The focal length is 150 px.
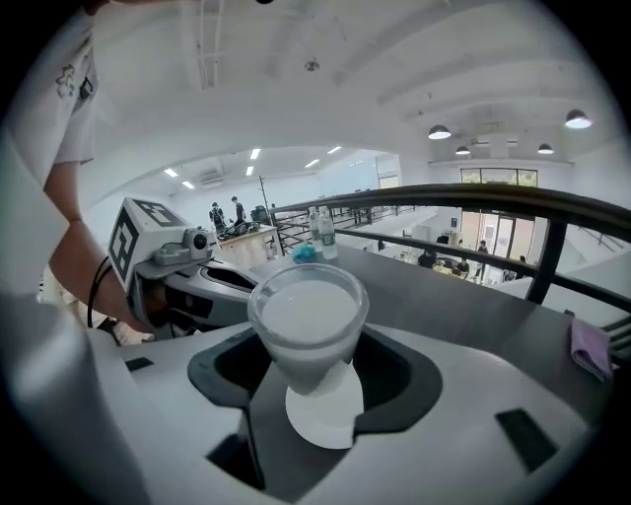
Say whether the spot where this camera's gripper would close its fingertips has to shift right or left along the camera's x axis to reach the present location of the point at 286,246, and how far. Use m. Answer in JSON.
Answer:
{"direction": "left", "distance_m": 0.486}

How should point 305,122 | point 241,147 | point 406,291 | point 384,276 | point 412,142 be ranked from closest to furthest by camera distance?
point 406,291 → point 384,276 → point 241,147 → point 305,122 → point 412,142

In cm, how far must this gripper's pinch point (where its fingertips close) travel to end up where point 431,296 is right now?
37.5

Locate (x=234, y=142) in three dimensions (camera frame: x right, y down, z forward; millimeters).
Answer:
(-1369, -1836, 2002)

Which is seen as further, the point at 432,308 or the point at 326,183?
the point at 326,183

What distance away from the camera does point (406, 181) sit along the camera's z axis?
4.68m

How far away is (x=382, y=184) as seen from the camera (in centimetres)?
530.3

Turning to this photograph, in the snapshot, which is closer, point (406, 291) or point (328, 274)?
point (328, 274)

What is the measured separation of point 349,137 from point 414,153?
320.4 centimetres

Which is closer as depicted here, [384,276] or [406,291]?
[406,291]

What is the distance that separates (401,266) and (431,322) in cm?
25.3

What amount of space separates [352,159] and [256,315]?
6.67m

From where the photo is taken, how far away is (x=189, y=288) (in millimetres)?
113

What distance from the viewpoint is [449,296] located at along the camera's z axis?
0.29 m

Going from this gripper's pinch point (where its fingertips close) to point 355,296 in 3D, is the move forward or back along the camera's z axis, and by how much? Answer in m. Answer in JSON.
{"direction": "back", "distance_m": 0.036}

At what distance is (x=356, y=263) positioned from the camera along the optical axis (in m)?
0.57

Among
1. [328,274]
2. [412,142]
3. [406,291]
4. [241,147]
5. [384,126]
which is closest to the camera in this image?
[328,274]

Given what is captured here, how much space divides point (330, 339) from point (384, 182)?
6.39m

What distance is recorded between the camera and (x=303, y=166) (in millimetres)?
5776

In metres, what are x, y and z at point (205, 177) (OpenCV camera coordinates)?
(-4.393, -2.974, 4.812)

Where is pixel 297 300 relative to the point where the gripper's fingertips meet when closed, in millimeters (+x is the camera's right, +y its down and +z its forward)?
(-2, -28, -34)

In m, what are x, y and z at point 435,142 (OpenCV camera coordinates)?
(4.654, -4.224, 4.064)

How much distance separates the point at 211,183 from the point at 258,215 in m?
3.32

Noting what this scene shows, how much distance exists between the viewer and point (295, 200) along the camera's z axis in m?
6.15

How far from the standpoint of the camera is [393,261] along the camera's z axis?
0.52m

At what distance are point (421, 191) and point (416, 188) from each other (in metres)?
0.03

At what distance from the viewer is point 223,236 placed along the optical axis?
78.26 inches
